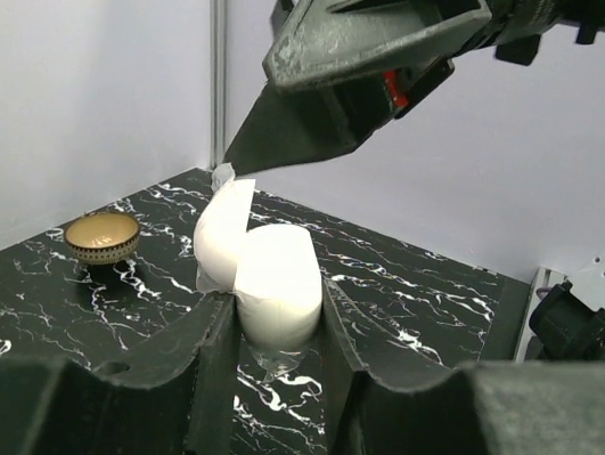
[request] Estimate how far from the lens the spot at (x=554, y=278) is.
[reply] 0.784 metres
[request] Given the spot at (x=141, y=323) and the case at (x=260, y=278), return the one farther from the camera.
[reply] the spot at (x=141, y=323)
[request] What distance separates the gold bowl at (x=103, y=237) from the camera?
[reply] 0.688 metres
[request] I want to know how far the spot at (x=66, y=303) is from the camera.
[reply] 0.604 metres
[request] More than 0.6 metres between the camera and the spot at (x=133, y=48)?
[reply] yes
